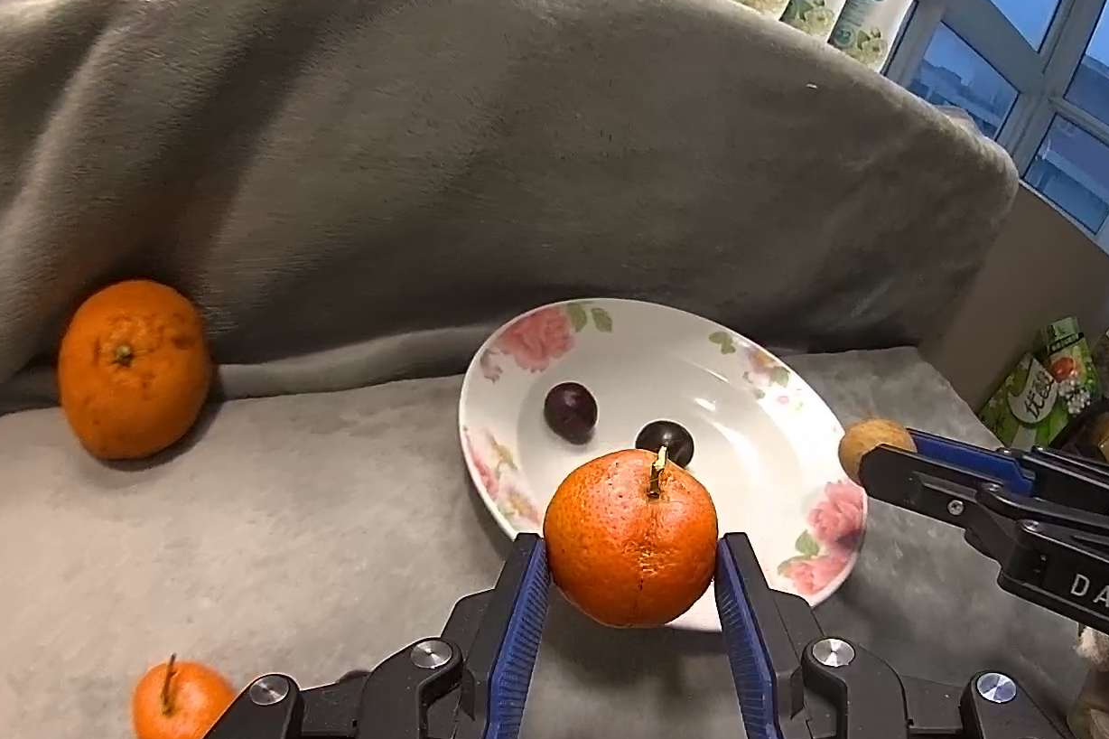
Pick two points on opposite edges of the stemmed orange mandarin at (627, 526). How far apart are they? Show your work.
Physical size: about 3.8 cm
Opposite edges: (604, 455), (661, 624)
Apparent size = sqrt((661 - 604)^2 + (624 - 455)^2) = 178 px
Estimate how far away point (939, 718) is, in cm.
6.2
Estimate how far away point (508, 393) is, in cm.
22.6
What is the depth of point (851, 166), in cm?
27.7
